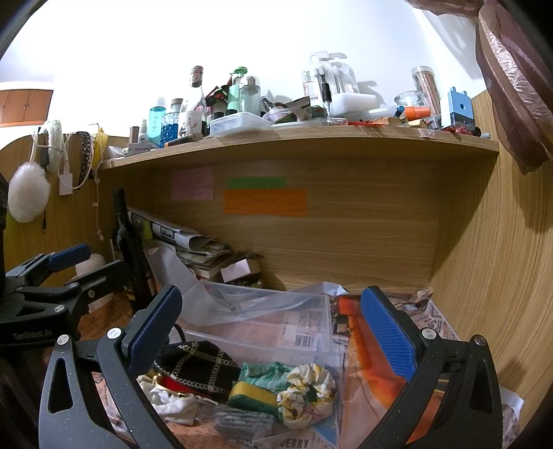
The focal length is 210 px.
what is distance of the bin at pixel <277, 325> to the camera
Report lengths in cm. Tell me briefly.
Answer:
Roughly 39 cm from the viewpoint.
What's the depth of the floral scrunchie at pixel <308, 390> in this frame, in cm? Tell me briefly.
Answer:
Looks like 19 cm.
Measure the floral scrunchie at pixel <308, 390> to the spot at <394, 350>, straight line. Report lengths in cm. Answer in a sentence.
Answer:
I'd say 18 cm.
